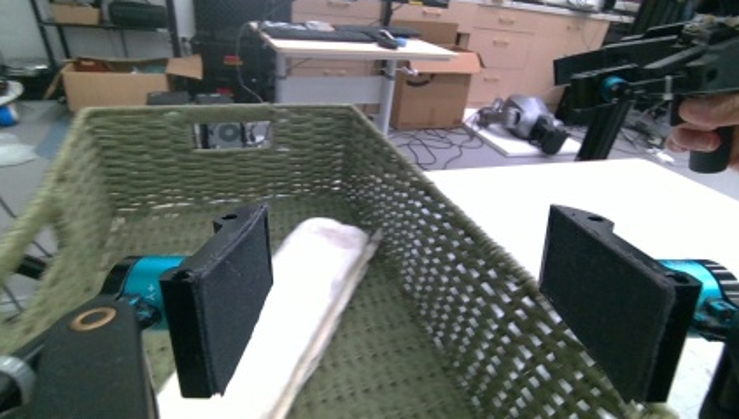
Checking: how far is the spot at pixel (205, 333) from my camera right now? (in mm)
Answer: 67 mm
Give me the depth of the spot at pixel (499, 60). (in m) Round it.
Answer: 2.93 m
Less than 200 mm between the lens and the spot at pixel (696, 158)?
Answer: no
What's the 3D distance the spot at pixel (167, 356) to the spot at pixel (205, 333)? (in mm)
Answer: 244 mm
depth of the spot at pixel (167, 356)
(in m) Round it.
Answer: 0.27 m
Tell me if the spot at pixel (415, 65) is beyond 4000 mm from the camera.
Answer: no
